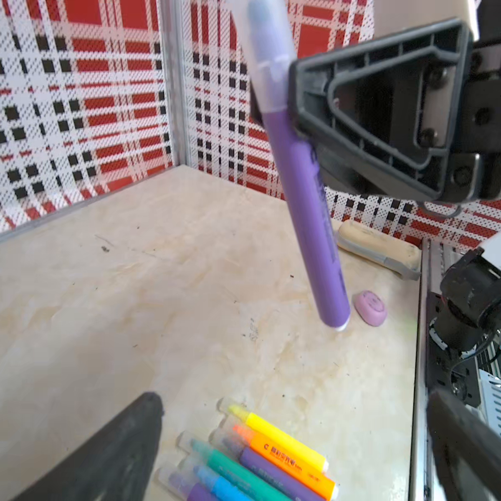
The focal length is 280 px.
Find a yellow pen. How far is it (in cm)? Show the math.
Position in the image: (231, 408)
Edge pixels: (220, 401), (328, 467)
Apparent span = √((328 - 220)² + (467 - 401)²) = 127 px
Actual span ≈ 13.6 cm
Depth = focal length × actual span / apparent span = 280 × 13.6 / 127 = 30.0 cm
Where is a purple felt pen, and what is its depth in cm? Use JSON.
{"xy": [259, 16], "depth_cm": 7.7}
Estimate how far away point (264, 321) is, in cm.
43.6
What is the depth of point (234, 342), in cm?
40.0
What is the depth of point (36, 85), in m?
0.509
